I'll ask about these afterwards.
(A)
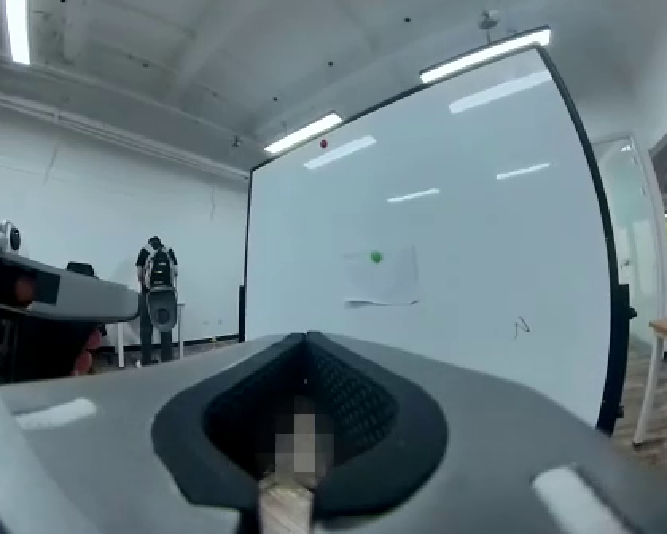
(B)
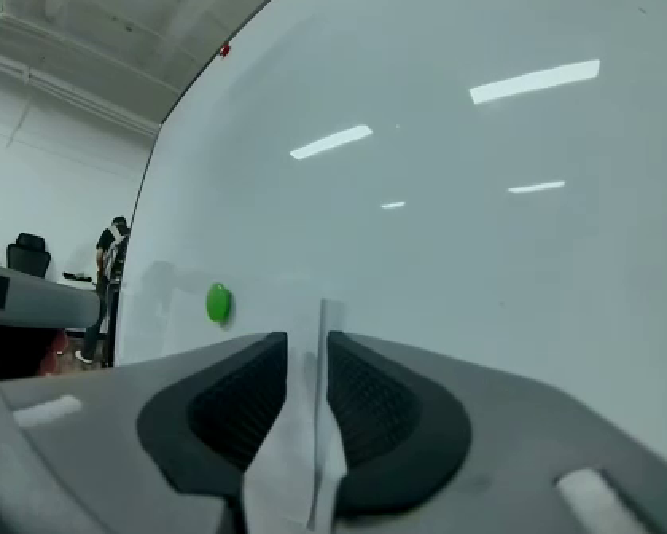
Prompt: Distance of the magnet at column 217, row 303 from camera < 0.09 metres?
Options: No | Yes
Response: No

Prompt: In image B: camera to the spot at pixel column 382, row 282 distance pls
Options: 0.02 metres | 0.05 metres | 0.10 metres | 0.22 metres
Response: 0.10 metres

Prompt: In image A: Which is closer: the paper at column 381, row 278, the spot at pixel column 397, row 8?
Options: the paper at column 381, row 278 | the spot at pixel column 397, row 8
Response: the paper at column 381, row 278

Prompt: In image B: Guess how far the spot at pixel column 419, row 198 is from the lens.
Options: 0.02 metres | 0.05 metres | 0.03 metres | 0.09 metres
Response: 0.09 metres

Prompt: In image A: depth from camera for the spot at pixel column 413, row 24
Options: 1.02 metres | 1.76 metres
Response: 1.76 metres

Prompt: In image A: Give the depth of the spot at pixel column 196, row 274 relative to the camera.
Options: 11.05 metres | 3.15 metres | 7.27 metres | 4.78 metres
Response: 3.15 metres

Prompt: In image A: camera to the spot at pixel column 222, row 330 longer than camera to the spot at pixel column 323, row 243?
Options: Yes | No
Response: Yes

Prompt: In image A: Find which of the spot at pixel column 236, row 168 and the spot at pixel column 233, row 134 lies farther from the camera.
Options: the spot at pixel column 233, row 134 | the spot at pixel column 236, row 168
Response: the spot at pixel column 236, row 168

